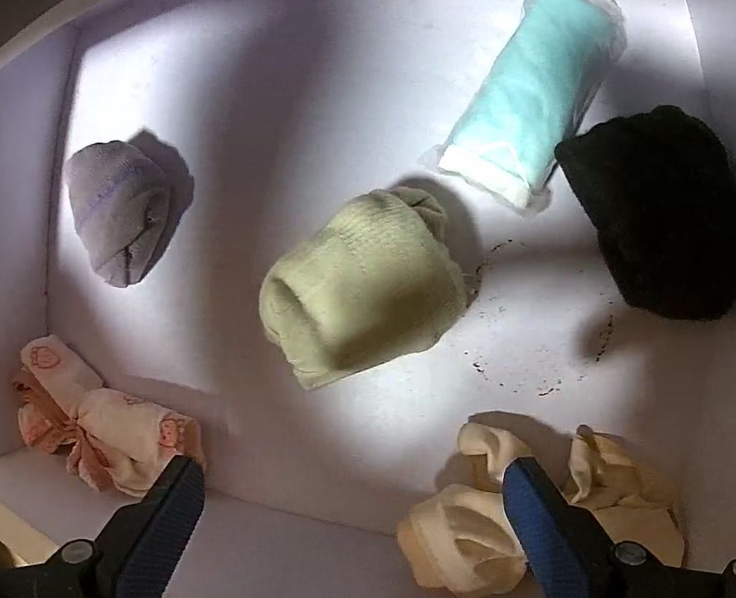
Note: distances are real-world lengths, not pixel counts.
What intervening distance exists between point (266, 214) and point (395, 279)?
10.0 centimetres

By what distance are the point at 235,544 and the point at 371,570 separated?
2.95 inches

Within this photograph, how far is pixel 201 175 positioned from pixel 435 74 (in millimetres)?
146

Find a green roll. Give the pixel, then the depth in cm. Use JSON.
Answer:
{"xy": [362, 289], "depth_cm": 17.2}

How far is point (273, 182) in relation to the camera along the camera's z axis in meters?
0.234

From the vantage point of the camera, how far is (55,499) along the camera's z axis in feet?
0.687

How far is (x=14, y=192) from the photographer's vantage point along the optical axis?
25.9 centimetres

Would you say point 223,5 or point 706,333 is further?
point 223,5

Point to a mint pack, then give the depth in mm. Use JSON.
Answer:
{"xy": [536, 85], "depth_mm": 165}

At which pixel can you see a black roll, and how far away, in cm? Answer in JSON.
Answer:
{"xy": [660, 209], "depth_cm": 14.7}

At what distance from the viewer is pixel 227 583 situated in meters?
0.171

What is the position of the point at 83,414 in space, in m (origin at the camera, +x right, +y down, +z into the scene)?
(-0.187, 0.073, 0.242)

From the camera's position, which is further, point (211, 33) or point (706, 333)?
point (211, 33)

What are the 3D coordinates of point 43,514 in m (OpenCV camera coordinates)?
(-0.196, 0.126, 0.191)

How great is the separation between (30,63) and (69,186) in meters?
0.150

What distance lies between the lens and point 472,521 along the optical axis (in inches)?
6.57

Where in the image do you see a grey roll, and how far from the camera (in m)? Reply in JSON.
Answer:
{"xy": [124, 213], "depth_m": 0.226}

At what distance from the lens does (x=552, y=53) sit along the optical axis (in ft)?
0.528

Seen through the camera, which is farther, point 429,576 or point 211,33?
point 211,33

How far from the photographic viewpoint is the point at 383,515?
0.736 feet

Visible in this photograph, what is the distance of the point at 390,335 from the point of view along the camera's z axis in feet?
0.580

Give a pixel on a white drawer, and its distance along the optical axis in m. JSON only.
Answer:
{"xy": [14, 237], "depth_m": 0.264}
